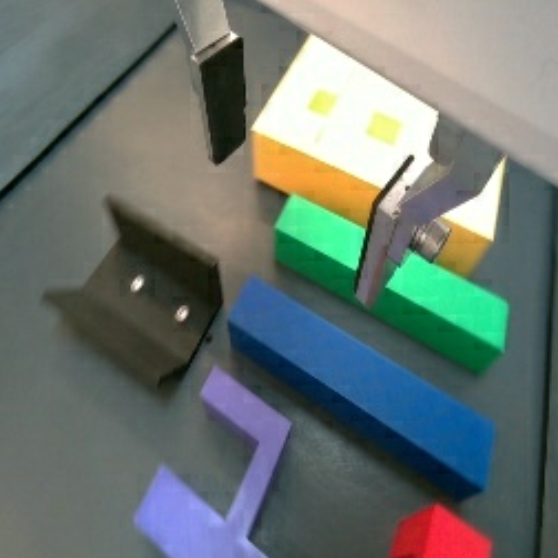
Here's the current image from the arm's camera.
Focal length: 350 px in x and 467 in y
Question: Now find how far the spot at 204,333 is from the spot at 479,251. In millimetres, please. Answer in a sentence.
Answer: A string stretched from the spot at 479,251 to the spot at 204,333 would measure 246 mm.

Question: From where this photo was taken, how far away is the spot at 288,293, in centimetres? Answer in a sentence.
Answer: The distance from the camera to the spot at 288,293 is 32.6 cm.

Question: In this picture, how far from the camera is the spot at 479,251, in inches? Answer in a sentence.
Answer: The estimated depth of the spot at 479,251 from the camera is 11.9 in.

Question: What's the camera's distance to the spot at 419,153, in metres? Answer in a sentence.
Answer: The camera is separated from the spot at 419,153 by 0.340 m.

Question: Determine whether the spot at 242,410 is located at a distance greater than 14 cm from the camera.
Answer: Yes.

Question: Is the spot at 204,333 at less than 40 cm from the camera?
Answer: Yes.

